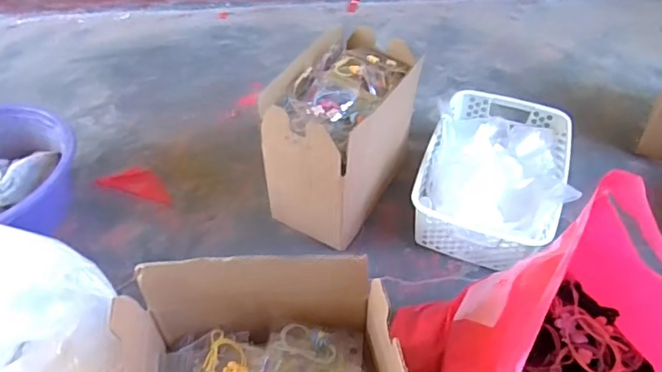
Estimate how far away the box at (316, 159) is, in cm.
79.6
